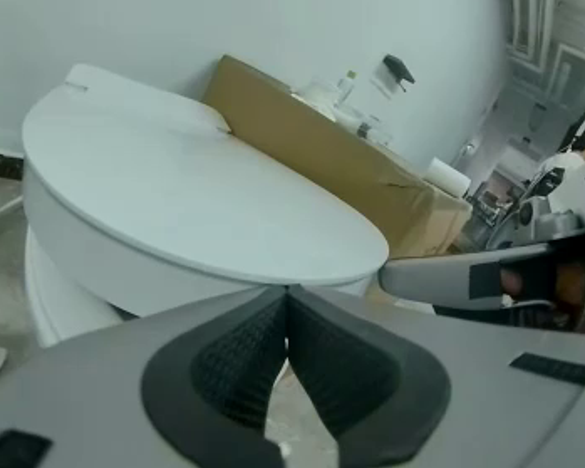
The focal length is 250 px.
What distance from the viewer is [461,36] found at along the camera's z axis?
1348 mm

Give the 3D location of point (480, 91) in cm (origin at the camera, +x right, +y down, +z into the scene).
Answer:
(220.2, -147.9, 222.3)

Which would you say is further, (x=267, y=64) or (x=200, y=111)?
(x=267, y=64)

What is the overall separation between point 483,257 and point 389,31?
140.1cm

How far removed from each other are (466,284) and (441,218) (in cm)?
33.6

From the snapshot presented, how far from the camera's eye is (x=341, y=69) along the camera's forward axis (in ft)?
3.35

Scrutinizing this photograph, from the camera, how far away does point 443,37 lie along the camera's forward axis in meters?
1.25

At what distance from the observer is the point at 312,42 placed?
0.83 metres

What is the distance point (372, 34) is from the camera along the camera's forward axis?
95.4 cm

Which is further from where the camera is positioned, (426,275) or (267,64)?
(267,64)

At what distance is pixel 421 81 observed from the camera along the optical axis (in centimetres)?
145.6

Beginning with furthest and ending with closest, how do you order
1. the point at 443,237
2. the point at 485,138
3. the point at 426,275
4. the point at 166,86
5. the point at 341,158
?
1. the point at 485,138
2. the point at 166,86
3. the point at 443,237
4. the point at 341,158
5. the point at 426,275

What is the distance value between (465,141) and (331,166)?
356.0 cm

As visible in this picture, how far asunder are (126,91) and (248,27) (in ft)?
1.69

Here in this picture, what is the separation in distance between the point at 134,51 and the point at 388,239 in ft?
2.72

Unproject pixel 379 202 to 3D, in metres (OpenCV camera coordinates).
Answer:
(0.130, -0.044, 0.370)

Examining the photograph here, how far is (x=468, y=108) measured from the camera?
2.29 meters

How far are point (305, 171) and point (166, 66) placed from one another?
2.007ft

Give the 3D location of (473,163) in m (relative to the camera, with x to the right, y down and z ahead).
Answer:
(3.359, -1.111, 4.028)

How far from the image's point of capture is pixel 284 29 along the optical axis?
28.92 inches

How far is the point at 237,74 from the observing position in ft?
2.05

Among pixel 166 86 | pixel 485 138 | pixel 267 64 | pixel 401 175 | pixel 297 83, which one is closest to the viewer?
pixel 401 175

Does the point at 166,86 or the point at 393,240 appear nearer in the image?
the point at 393,240
